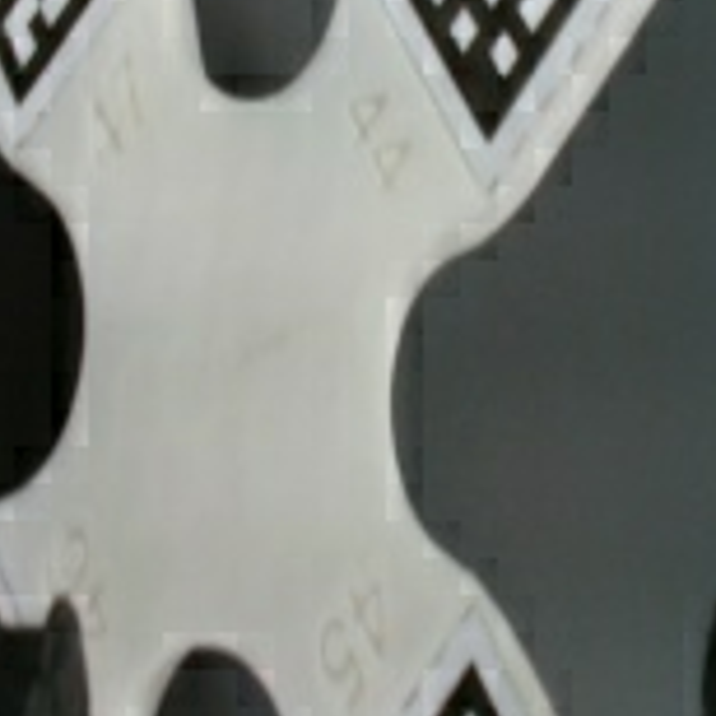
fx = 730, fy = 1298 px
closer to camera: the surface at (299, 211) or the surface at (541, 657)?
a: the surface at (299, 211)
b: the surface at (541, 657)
a
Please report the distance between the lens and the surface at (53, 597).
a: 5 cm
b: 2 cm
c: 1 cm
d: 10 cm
d
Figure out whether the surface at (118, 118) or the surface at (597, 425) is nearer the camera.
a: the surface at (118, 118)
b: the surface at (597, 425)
a
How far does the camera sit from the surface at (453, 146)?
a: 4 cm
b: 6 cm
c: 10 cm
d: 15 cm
c
